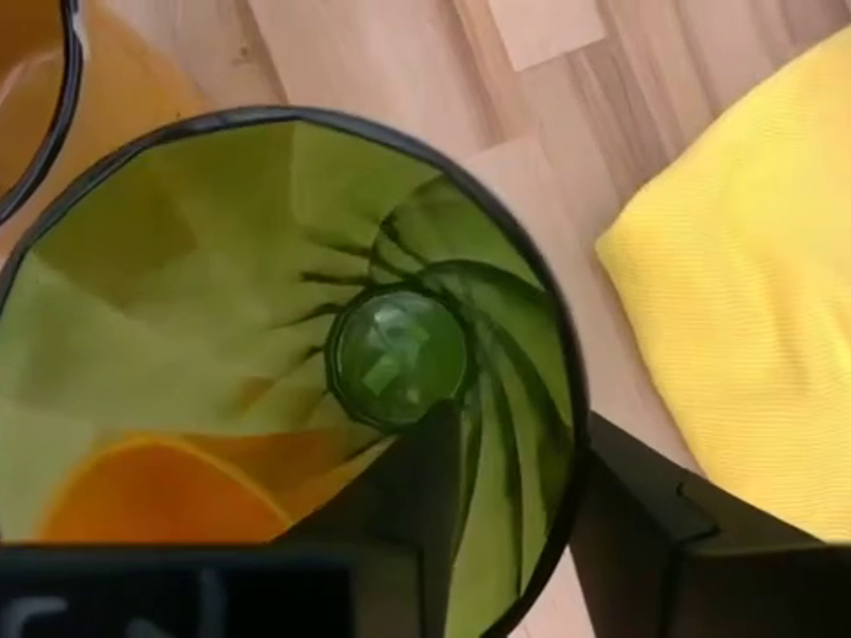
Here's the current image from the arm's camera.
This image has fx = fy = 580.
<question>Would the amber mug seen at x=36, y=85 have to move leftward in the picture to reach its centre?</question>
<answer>no</answer>
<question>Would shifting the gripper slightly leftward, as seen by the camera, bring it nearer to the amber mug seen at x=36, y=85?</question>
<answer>yes</answer>
